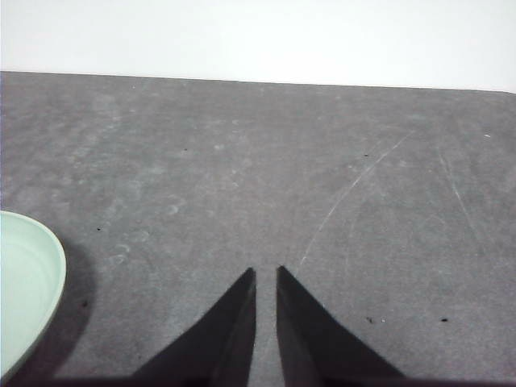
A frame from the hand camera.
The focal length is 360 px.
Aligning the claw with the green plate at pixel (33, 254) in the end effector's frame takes 17.4 cm to the left and 7.0 cm down.
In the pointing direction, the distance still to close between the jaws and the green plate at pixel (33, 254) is 13.5 cm.
